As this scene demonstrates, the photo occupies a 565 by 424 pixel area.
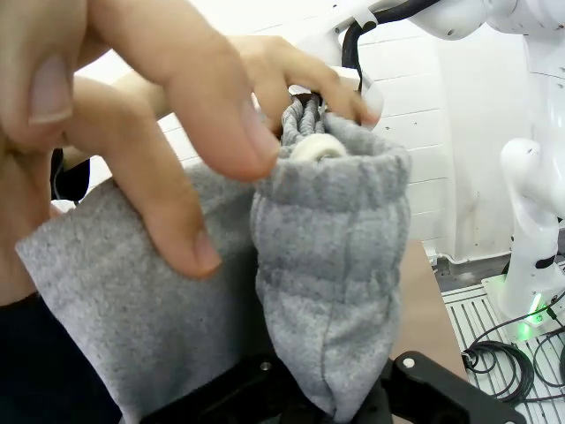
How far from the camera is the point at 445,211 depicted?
171.7 cm

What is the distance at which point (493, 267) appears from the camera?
1708 mm

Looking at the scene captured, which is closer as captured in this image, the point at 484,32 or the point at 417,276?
the point at 417,276

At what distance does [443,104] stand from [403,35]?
0.418 m

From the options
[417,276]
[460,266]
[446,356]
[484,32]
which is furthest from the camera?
[460,266]

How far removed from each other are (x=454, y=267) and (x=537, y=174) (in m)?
1.592

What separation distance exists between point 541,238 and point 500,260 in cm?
158.2

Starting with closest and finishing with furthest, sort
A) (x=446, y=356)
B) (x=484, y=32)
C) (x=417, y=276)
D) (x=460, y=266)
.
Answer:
(x=446, y=356) → (x=417, y=276) → (x=484, y=32) → (x=460, y=266)

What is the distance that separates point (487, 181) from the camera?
158.3 centimetres

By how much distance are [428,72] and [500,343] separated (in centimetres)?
138.6

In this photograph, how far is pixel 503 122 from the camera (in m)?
1.414

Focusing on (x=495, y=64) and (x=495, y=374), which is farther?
(x=495, y=64)

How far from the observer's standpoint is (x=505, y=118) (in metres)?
1.402

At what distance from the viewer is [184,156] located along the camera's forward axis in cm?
179.0

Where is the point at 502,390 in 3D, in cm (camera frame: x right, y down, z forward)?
(41.7, 32.9, 43.0)

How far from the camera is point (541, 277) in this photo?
0.493 metres

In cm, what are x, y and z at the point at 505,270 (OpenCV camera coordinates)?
(59.8, 14.6, 69.6)

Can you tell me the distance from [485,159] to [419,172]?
409 mm

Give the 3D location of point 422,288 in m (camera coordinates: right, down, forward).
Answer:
(0.290, 0.149, 0.602)

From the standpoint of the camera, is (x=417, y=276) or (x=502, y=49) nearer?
(x=417, y=276)

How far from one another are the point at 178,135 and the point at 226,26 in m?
0.676

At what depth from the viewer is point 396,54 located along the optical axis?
1420 millimetres

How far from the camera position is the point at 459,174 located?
5.268ft
